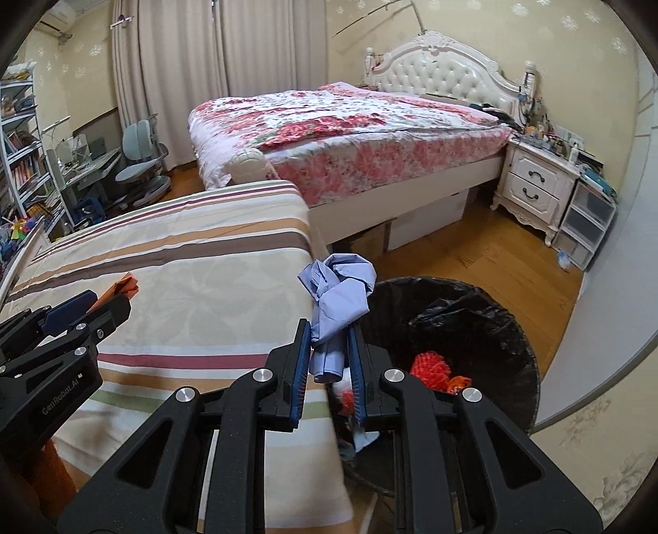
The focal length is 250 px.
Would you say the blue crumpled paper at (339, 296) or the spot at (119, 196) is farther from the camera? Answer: spot at (119, 196)
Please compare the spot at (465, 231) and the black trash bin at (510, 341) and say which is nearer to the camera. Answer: black trash bin at (510, 341)
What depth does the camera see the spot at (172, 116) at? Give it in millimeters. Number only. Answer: 1933
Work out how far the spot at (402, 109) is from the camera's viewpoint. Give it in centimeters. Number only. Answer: 106.7
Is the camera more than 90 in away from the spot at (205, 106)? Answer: no
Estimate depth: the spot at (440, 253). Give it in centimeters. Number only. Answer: 121.3
